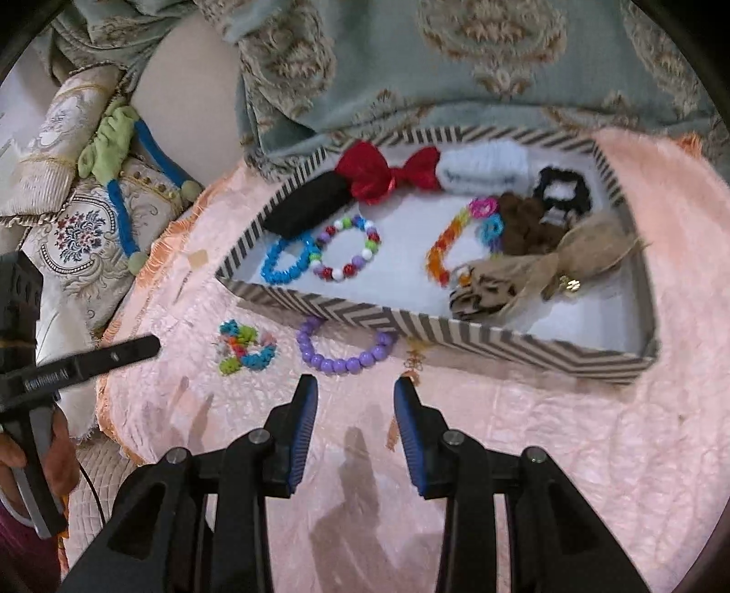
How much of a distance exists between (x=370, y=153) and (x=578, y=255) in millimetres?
211

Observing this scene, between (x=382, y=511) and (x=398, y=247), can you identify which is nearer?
(x=382, y=511)

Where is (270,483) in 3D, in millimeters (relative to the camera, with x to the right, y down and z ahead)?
(-22, 46, 63)

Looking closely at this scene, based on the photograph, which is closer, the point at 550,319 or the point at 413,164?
the point at 550,319

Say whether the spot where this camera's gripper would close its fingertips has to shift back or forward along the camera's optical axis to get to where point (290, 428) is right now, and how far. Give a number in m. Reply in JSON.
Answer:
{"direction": "back", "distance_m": 0.044}

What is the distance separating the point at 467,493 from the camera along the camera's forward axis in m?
0.05

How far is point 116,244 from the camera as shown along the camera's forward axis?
1.744 feet

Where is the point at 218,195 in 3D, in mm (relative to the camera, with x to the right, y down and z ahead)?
(-268, -234, 479)

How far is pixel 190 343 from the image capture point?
0.25m

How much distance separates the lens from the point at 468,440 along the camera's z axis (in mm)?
74

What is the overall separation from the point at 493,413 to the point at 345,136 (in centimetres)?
40.9

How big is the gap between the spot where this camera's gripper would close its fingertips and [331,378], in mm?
57

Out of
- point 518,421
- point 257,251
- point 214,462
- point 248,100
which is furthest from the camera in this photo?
point 248,100

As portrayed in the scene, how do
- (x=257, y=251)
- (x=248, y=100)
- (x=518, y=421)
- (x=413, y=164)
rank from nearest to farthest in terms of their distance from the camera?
(x=518, y=421) < (x=413, y=164) < (x=257, y=251) < (x=248, y=100)

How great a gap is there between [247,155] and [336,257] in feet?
1.18

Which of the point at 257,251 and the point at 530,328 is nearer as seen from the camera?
the point at 530,328

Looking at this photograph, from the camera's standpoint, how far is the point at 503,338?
0.379 ft

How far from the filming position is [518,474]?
6.2cm

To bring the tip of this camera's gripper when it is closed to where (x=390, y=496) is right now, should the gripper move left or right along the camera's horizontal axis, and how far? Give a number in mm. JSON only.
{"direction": "right", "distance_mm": 19}

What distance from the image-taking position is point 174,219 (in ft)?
2.22

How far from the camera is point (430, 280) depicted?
18.8cm

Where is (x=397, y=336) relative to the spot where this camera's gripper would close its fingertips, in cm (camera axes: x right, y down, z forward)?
(2.8, -2.0, 5.0)

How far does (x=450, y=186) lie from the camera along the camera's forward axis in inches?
8.60

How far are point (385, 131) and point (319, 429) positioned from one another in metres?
0.37

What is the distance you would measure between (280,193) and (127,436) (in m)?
0.36

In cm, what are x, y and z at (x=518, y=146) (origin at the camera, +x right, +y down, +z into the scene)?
(14.5, -14.5, 18.1)

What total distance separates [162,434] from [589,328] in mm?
363
